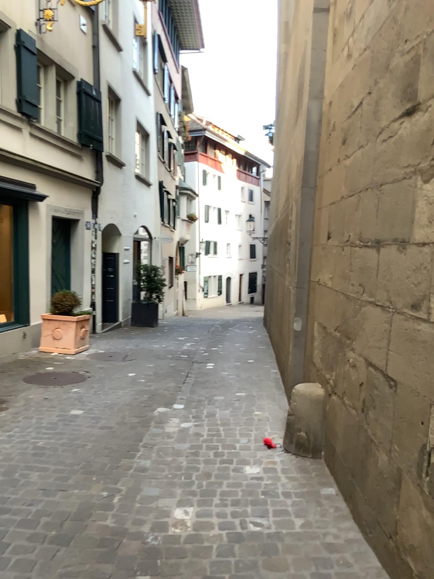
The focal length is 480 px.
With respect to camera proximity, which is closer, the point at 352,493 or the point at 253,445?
the point at 352,493

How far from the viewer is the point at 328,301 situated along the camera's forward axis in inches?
139

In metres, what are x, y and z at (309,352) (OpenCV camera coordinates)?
(0.80, 0.60, 4.10)

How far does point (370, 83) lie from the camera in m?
2.66

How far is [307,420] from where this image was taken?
3.39 metres

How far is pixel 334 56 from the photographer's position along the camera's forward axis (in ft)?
12.2

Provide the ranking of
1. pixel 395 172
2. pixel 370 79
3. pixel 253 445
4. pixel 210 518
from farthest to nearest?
1. pixel 253 445
2. pixel 370 79
3. pixel 210 518
4. pixel 395 172

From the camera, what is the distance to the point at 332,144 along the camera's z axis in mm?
3656

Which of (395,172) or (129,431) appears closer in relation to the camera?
(395,172)

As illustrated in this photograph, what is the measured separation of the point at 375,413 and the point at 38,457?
2.19 metres

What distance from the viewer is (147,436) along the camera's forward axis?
362cm

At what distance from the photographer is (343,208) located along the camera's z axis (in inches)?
123

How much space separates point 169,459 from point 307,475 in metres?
0.91

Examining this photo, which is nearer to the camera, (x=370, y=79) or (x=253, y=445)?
(x=370, y=79)

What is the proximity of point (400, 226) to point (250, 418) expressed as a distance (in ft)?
8.27

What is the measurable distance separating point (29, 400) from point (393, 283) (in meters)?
3.49

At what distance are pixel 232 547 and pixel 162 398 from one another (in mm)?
2529

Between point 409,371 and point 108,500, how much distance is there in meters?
1.76

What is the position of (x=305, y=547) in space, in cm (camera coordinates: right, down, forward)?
(41, 123, 223)

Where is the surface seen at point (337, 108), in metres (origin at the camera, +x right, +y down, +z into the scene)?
(0.90, -1.30, 3.56)

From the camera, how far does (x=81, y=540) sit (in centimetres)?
225

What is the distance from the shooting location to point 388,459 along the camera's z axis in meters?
2.08

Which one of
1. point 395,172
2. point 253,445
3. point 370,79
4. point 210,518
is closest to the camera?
point 395,172
